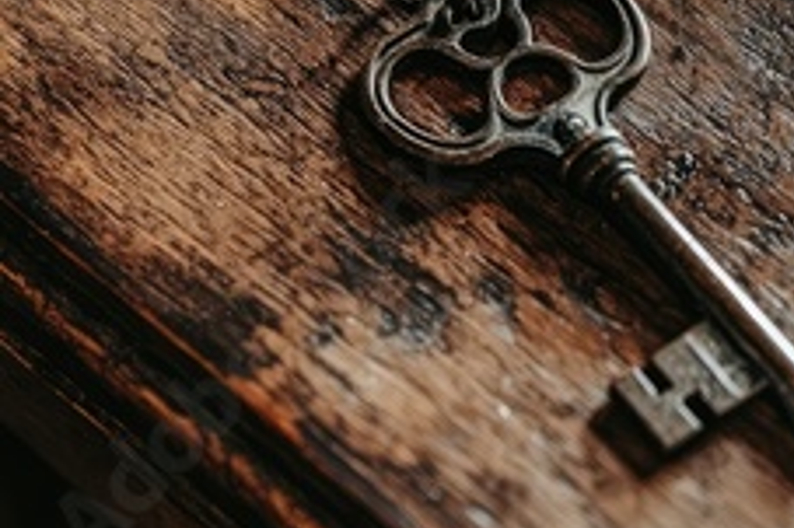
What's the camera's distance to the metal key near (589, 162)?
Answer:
31.4 cm
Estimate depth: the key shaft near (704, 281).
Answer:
30.9 cm
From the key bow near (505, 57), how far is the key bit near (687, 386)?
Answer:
4.4 cm
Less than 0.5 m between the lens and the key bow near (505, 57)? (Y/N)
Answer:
Y
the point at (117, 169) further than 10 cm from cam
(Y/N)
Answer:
Y
